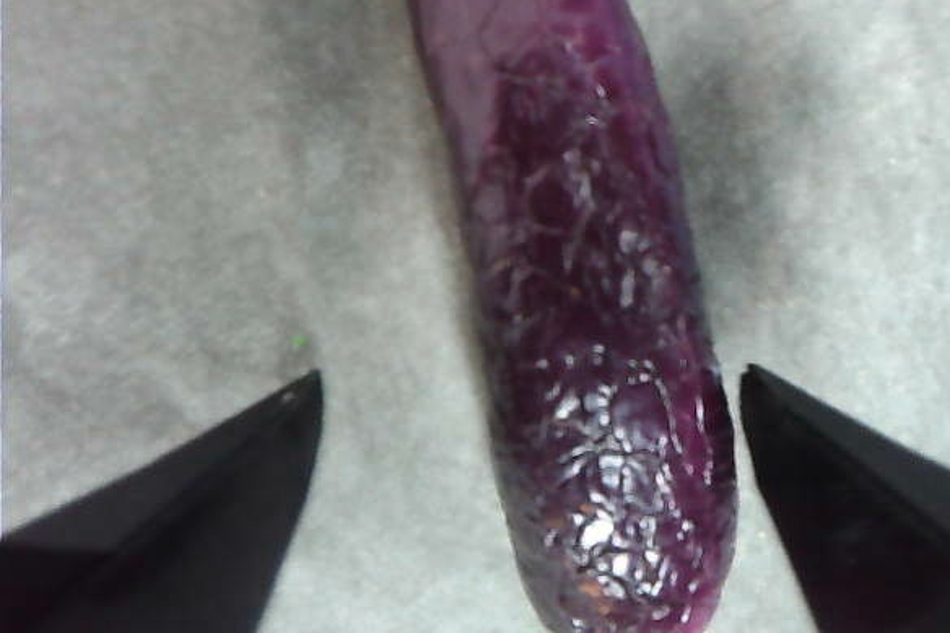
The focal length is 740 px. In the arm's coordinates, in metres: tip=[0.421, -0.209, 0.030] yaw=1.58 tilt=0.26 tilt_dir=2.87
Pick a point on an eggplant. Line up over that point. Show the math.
Eggplant: pixel (578, 293)
Where the gripper would land: (532, 392)
Error right in the picture ≈ 0.005 m
Error up in the picture ≈ 0.022 m
Picture right, in the arm's axes = (cos(yaw), sin(yaw)) = (cos(1.58), sin(1.58)) = (-0.009, 1.000)
Picture up, in the arm's axes = (-sin(yaw), cos(yaw)) = (-1.000, -0.009)
Move = error right × picture right + error up × picture up = 0.005 × (-0.009, 1.000) + 0.022 × (-1.000, -0.009) = (-0.022, 0.005) m
Target = tip + move = (0.421, -0.209) + (-0.022, 0.005) = (0.399, -0.204) m
Length of the move = √((-0.022)² + 0.005²) = 0.023 m
Lined up before moving (within 0.02 m)? 0.023 ≥ 0.02, so no
